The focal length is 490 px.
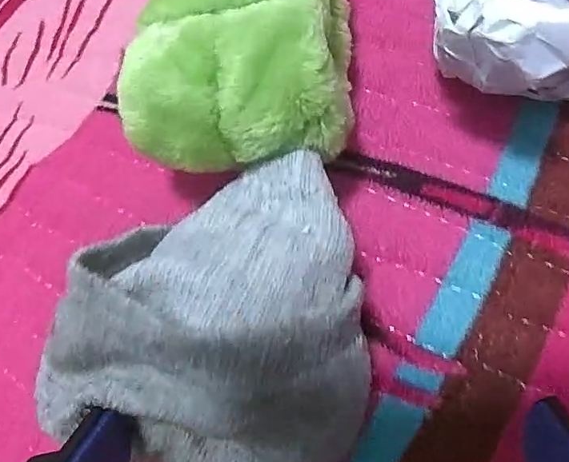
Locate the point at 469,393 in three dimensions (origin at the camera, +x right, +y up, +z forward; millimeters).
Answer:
(47, -41, 115)

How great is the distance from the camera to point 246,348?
8.6 cm

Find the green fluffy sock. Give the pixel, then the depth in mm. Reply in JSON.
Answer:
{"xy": [241, 39], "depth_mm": 110}

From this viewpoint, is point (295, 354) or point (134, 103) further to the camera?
point (134, 103)

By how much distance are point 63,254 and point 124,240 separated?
5.6cm

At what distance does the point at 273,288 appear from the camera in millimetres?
94

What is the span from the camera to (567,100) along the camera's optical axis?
0.441 ft

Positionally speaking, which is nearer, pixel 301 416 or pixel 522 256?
pixel 301 416

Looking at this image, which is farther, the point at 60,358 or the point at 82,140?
the point at 82,140

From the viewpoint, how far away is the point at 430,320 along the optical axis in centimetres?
12.3

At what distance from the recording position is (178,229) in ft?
0.380

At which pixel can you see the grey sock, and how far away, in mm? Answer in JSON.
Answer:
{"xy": [217, 333], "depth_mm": 86}

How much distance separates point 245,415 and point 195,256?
0.110 ft

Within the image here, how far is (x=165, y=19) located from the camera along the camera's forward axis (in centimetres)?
11.8

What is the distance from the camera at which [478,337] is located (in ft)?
0.389

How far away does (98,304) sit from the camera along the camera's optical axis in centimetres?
9.1

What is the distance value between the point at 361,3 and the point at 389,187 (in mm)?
75

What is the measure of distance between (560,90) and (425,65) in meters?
0.046

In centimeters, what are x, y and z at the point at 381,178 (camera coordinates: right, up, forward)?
(2.7, 1.5, 13.9)

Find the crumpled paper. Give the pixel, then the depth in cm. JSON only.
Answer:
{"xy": [528, 7], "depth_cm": 9.3}
